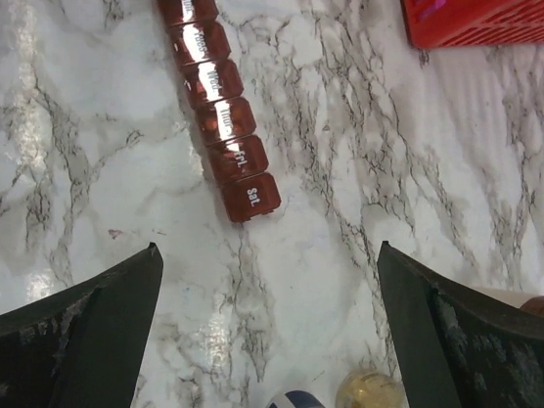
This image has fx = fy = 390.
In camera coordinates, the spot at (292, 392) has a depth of 29 centimeters.
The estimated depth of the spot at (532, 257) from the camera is 38 centimeters.
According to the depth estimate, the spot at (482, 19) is 27 centimeters from the camera.
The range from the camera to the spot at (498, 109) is 38 centimeters.
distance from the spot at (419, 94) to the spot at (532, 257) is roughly 20 centimeters
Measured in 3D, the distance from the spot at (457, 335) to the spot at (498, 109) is 37 centimeters.
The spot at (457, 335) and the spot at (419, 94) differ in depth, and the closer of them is the spot at (457, 335).
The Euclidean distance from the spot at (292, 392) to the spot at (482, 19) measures 31 centimeters.
